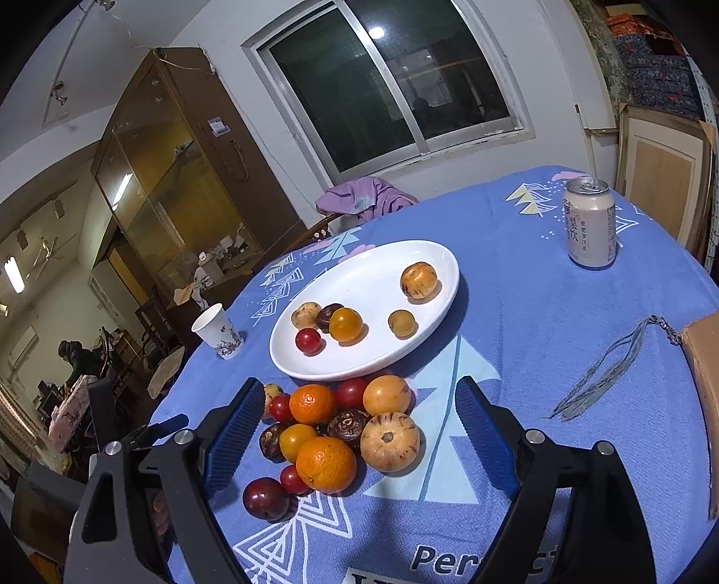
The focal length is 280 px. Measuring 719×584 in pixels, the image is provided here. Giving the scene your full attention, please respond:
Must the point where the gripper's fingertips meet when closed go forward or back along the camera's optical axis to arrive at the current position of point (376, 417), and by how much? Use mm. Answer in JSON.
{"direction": "forward", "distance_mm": 69}

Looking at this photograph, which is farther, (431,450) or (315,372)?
(315,372)

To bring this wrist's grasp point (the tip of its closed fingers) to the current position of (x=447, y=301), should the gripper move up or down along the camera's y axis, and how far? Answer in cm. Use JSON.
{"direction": "up", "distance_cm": 4.2}

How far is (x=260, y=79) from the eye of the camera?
1054 millimetres

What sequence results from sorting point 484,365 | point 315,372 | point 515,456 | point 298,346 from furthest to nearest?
1. point 298,346
2. point 315,372
3. point 484,365
4. point 515,456

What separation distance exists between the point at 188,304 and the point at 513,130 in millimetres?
2086

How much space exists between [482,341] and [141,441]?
1.207 feet

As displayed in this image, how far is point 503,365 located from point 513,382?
21 mm

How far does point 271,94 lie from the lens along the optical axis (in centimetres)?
112.8

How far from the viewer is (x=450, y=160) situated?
1179mm

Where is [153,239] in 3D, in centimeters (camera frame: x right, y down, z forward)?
(-144.1, -46.3, 147.5)

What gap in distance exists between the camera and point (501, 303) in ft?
0.881

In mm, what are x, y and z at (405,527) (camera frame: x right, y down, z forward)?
(30, 150, 143)

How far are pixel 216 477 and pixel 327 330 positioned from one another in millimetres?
290

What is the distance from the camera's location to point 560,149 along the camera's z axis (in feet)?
3.047

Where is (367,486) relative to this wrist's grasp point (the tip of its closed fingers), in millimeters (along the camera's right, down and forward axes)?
(4, 104, 54)

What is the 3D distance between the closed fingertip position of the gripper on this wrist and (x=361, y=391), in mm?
118

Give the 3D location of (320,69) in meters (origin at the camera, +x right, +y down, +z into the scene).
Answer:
(-0.229, -1.318, 1.107)

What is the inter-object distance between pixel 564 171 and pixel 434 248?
382 mm

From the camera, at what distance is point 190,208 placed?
1296 mm

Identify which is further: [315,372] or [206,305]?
[206,305]

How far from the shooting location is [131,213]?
1.348 m

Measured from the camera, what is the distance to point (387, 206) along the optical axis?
105.0cm

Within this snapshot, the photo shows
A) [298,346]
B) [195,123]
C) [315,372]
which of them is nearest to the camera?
[315,372]

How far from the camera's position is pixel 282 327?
1.260 ft

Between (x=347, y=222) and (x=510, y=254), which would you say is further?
(x=347, y=222)

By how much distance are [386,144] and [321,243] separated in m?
1.008
